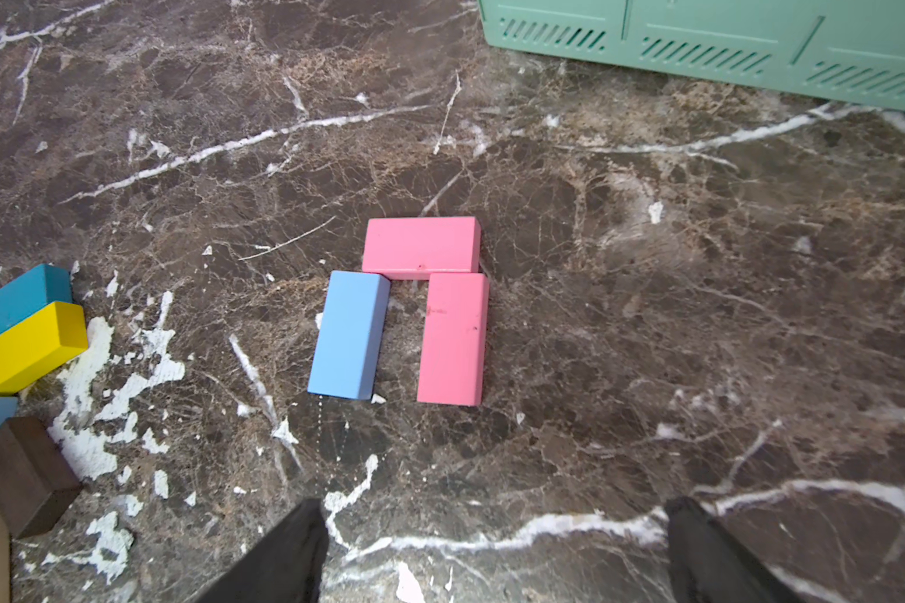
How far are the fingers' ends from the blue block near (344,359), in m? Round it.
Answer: 0.13
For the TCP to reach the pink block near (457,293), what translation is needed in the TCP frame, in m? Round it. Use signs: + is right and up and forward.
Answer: [-0.02, +0.00, +0.11]
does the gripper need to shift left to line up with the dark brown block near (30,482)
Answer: yes
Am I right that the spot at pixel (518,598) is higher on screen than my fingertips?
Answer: no
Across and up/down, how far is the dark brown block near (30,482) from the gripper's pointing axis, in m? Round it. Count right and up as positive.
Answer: [-0.26, -0.09]
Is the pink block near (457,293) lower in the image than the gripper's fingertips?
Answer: no
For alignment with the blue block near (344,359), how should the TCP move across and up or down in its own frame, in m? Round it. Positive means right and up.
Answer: [-0.08, -0.03]
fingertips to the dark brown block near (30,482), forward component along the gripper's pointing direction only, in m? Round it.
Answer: 0.08
